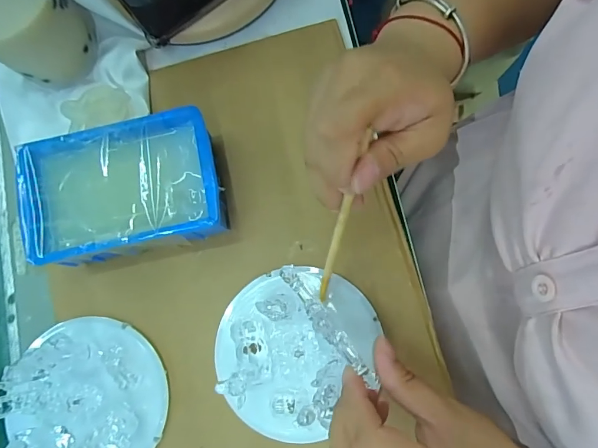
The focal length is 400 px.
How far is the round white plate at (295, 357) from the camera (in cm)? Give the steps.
Edge pixels: (297, 266), (297, 444)
Physical span ≈ 13.4 cm
Span in pixels = 444 - 266 = 178 px
Distance = focal length × physical span / span in pixels = 400 × 13.4 / 178 = 30.1 cm
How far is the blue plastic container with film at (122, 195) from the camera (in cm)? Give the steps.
Edge pixels: (19, 211), (216, 166)
Physical span ≈ 15.8 cm
Span in pixels = √((216 - 19)² + (211 - 166)²) = 202 px
Distance = focal length × physical span / span in pixels = 400 × 15.8 / 202 = 31.3 cm
